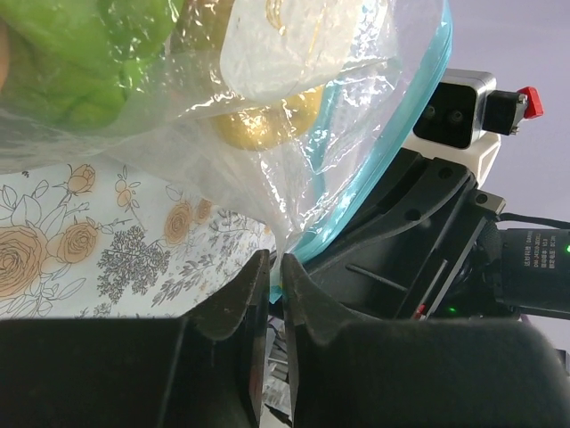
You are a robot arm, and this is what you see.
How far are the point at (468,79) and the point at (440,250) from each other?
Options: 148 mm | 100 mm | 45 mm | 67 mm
100 mm
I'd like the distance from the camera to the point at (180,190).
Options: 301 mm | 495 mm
301 mm
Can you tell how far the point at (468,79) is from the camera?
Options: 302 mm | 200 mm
200 mm
